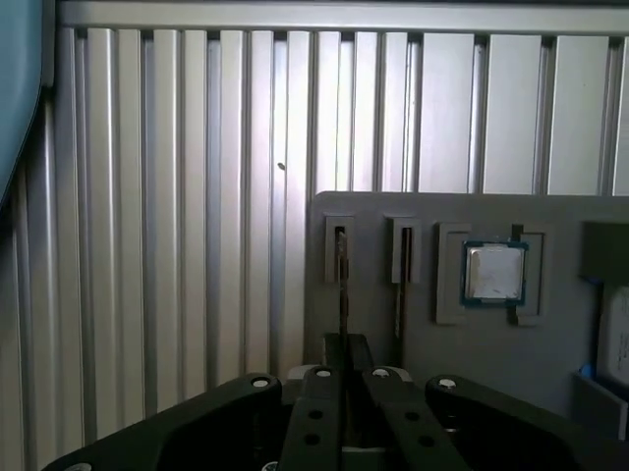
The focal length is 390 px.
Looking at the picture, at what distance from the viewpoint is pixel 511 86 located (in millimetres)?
228

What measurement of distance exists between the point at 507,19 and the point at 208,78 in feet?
0.588

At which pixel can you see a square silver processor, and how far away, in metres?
[493, 272], 0.217 metres

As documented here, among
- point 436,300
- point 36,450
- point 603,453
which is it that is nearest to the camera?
point 603,453

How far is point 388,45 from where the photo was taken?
0.745ft

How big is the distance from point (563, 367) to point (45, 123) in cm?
34.6

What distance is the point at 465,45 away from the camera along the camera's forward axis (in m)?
0.227

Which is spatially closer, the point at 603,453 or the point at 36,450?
the point at 603,453

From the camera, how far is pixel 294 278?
0.779 feet

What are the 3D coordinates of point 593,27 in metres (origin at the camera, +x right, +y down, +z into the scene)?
(0.162, -0.124, 0.225)

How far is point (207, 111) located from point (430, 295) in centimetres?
17.2

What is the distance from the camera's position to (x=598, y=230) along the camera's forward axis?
213mm

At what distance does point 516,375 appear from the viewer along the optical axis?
0.233 m

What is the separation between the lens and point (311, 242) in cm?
23.1

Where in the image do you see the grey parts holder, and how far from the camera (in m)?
(550, 373), 0.232 m

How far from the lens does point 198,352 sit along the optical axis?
0.242m

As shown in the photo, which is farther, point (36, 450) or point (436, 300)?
point (36, 450)

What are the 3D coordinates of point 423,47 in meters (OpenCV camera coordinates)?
(0.064, -0.114, 0.227)

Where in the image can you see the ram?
(341, 280)

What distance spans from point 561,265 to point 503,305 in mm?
41
